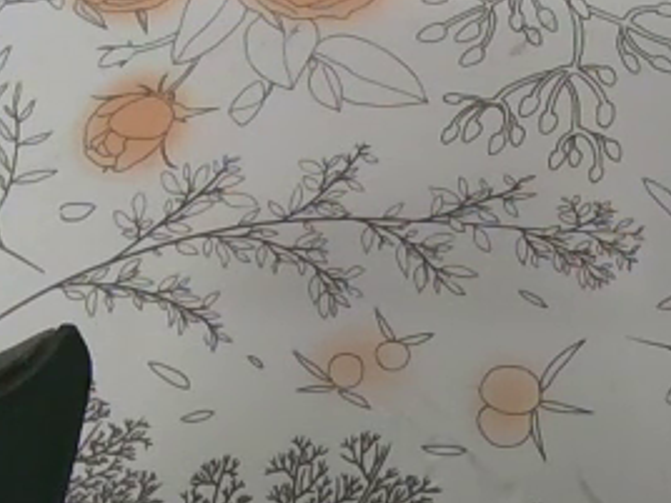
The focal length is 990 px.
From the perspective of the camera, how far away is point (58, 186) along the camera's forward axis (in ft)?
0.660

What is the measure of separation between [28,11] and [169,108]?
0.040 meters

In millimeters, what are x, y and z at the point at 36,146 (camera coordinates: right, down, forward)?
(-61, -22, 204)

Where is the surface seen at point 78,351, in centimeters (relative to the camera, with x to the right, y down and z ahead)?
(-3.9, 1.5, 15.3)

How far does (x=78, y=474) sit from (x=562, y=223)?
10.1 centimetres

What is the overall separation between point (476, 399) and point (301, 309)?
37mm

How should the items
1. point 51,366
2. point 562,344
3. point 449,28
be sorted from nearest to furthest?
point 51,366 < point 562,344 < point 449,28

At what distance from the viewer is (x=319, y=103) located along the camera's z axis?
0.654 feet

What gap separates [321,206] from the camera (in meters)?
0.193

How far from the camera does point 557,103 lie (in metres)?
0.193

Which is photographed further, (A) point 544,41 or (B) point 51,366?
(A) point 544,41

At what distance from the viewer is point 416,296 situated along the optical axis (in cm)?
18.6

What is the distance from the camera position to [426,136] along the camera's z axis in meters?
0.194

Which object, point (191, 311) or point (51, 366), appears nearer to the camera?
point (51, 366)

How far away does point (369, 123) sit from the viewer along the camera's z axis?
19.7 centimetres

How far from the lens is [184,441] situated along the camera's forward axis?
18.3 centimetres

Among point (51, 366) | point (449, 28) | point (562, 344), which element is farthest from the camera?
point (449, 28)

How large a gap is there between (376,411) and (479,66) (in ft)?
0.237

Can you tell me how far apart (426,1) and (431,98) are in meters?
0.022

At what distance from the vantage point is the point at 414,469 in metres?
0.177

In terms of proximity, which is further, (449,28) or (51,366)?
(449,28)

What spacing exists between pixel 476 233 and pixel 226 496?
0.220ft

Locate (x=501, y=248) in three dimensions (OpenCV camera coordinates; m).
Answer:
(0.032, -0.001, 0.186)
